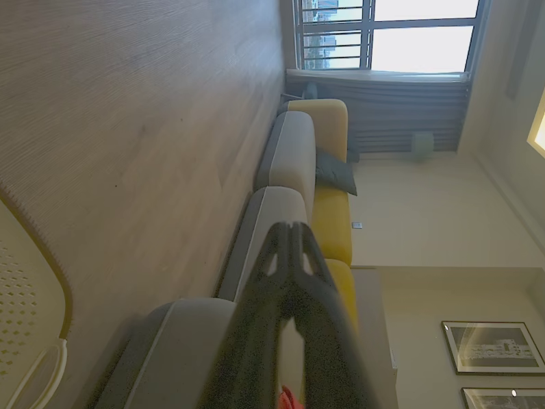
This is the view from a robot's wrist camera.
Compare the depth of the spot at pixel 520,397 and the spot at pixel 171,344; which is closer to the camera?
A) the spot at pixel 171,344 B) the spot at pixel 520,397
A
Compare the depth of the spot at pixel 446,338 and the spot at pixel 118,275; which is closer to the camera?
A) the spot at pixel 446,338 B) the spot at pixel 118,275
B
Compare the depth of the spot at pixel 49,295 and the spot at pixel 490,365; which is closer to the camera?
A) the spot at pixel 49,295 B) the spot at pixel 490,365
A
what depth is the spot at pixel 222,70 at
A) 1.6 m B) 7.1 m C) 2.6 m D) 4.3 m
A
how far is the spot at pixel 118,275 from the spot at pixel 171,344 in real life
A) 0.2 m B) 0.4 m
A
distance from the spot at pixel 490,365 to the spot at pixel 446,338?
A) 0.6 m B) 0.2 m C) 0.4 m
C
